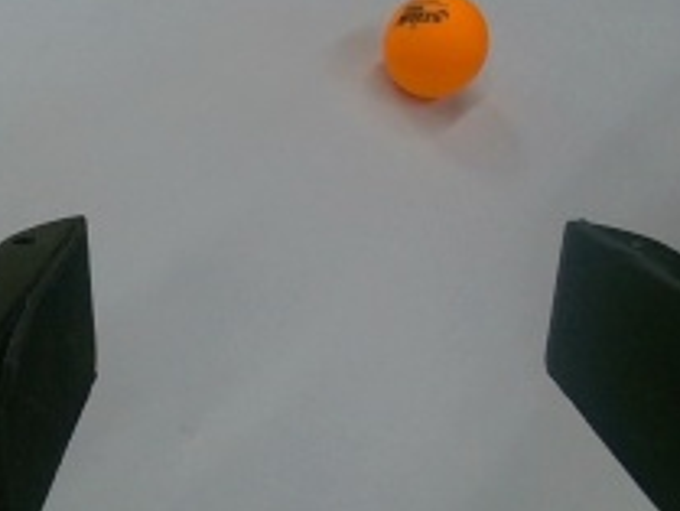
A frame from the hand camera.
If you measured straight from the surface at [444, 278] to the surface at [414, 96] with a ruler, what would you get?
8.6 centimetres

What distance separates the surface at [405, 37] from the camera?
27.0 centimetres

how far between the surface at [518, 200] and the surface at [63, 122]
17.1 centimetres

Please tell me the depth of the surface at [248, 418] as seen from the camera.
20.0 centimetres

